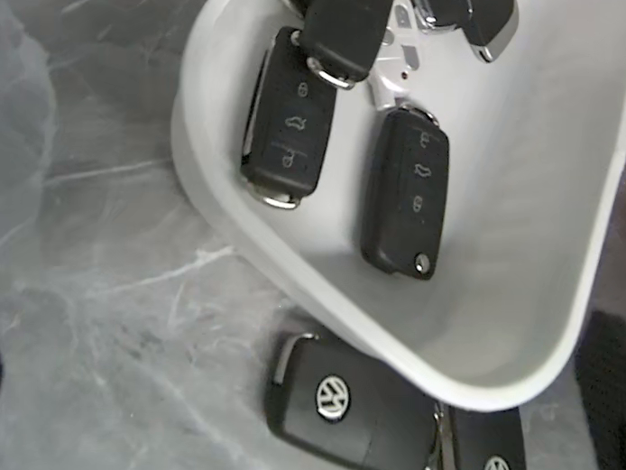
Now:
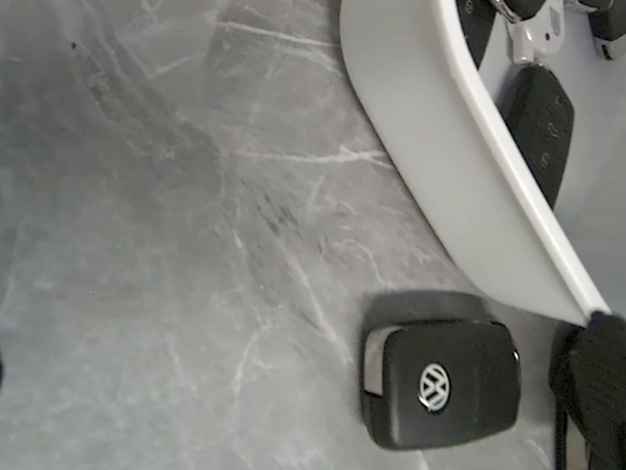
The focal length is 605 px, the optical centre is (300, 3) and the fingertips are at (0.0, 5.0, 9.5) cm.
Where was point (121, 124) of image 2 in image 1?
out of view
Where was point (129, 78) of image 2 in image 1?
out of view
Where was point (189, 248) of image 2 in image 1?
[48, 404]
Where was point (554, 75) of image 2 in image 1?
[421, 110]
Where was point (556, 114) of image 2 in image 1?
[423, 153]
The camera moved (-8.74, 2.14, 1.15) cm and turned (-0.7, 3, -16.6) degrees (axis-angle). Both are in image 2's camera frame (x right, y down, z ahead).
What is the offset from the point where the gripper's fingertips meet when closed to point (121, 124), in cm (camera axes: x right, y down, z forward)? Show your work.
Same point in image 1: out of view, so can't triangulate
Depth ≈ 17.3 cm
Right of the camera ≈ -5.1 cm
Down from the camera ≈ 3.3 cm
Offset = (right, down, depth) - fingertips = (-5.1, 3.3, 17.3) - (0.0, 5.0, 9.5) = (-5.1, -1.7, 7.8) cm
Between the fingers? no
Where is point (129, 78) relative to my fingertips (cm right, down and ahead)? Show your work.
Same point in image 1: out of view, so can't triangulate
Depth ≈ 17.7 cm
Right of the camera ≈ -5.0 cm
Down from the camera ≈ 2.0 cm
Offset = (right, down, depth) - fingertips = (-5.0, 2.0, 17.7) - (0.0, 5.0, 9.5) = (-5.0, -3.0, 8.2) cm
Between the fingers? no
